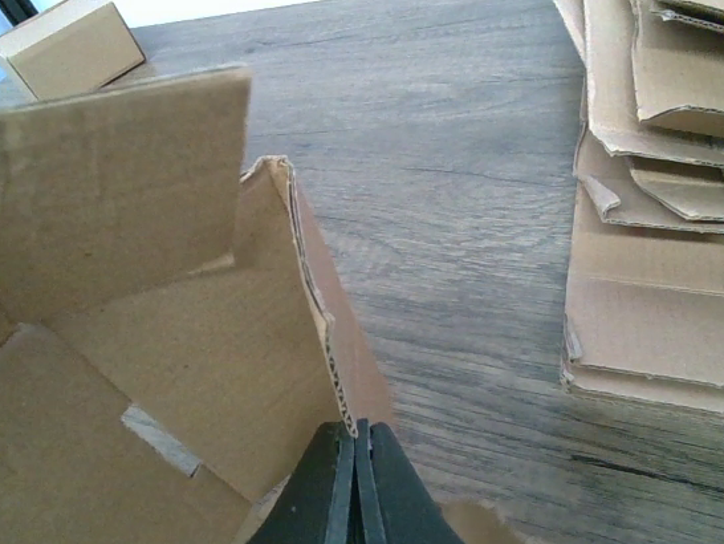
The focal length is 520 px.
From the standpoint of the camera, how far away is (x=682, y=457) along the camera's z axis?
0.162 meters

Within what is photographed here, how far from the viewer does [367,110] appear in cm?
34.7

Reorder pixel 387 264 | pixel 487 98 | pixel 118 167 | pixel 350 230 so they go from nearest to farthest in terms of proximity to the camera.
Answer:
pixel 118 167
pixel 387 264
pixel 350 230
pixel 487 98

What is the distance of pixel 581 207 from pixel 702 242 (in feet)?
0.151

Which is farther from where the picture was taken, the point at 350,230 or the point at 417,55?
the point at 417,55

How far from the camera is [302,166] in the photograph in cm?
32.2

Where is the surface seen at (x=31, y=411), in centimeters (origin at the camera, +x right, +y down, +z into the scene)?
(-6.6, 2.8, 10.0)

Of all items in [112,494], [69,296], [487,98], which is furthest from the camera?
[487,98]

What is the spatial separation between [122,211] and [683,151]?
7.74 inches

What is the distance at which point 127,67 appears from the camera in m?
0.513

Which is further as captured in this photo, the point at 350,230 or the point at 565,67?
the point at 565,67

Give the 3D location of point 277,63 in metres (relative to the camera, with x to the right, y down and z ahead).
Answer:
(-0.072, -0.178, 0.436)

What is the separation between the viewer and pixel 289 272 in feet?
0.369

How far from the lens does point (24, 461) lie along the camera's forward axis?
0.100m

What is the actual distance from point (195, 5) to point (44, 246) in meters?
0.615

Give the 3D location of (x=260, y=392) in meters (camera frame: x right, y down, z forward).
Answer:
(-0.025, 0.030, 0.129)

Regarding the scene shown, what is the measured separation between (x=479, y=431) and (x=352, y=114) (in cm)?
23.6

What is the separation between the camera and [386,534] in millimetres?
59

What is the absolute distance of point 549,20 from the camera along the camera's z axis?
36.3 centimetres

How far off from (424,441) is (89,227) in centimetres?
14.1

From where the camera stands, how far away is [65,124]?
67 mm
